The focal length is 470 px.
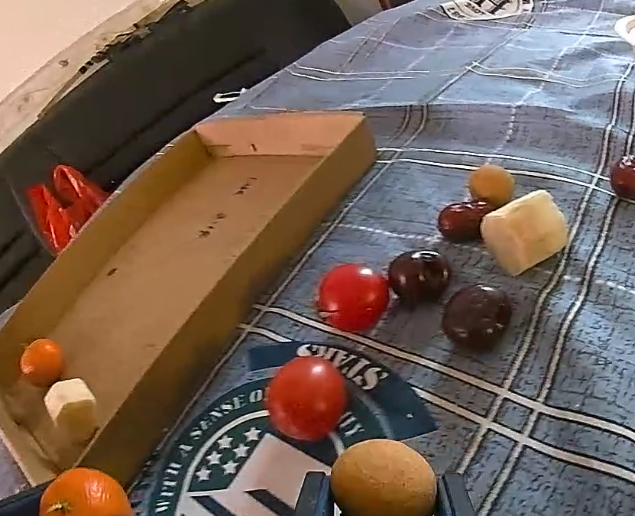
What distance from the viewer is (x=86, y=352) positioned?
302 mm

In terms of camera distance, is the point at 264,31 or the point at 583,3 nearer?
the point at 583,3

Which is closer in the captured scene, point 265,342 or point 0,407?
point 265,342

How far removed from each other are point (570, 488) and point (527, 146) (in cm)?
22.6

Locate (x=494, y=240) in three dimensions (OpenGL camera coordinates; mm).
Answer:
(81, 10, -208)

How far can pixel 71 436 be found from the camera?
0.228m

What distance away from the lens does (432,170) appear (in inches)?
11.81

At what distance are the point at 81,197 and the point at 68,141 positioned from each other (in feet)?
0.677

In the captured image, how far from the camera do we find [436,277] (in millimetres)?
207

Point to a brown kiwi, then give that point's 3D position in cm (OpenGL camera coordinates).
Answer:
(383, 490), at (1.5, -5.4, -9.9)

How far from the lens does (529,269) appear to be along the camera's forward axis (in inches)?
8.23

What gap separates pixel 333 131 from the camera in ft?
1.130

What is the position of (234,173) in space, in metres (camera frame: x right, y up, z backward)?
(-0.072, 0.075, -0.405)

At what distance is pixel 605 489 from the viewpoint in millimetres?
119

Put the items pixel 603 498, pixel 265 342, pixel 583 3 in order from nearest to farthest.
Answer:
pixel 603 498 < pixel 265 342 < pixel 583 3

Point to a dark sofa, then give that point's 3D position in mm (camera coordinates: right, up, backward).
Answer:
(78, 146), at (-646, 331, -1142)

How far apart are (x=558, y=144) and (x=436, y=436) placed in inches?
8.30

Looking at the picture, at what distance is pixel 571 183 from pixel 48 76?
1502mm

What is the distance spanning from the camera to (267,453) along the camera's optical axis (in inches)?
7.49
